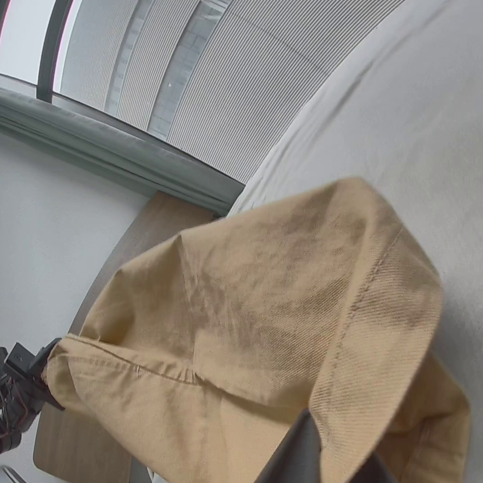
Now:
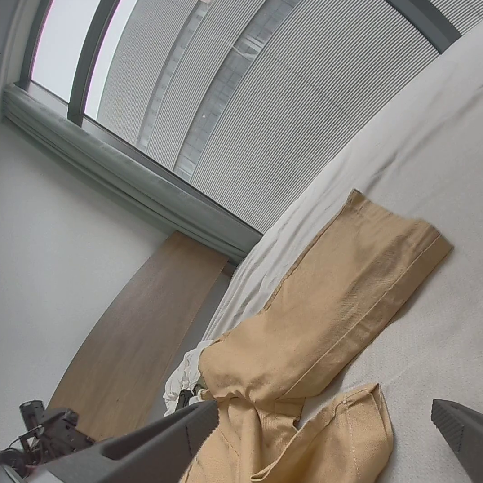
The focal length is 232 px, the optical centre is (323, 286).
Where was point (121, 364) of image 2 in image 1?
hidden
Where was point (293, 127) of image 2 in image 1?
[266, 77]
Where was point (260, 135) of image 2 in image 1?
[234, 88]
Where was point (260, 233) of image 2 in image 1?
[242, 183]
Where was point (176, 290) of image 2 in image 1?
hidden
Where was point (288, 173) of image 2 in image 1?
[265, 123]
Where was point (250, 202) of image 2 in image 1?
[228, 156]
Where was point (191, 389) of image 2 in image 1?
hidden
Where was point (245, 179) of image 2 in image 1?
[221, 134]
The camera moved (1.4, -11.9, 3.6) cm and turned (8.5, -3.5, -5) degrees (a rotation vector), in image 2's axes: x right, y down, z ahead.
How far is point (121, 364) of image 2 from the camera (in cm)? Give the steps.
In image 1: hidden, so can't triangulate
Estimated depth: about 76.1 cm
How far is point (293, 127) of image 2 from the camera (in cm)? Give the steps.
In image 1: (266, 77)
Lens distortion: too large to triangulate
Estimated depth: about 100.5 cm
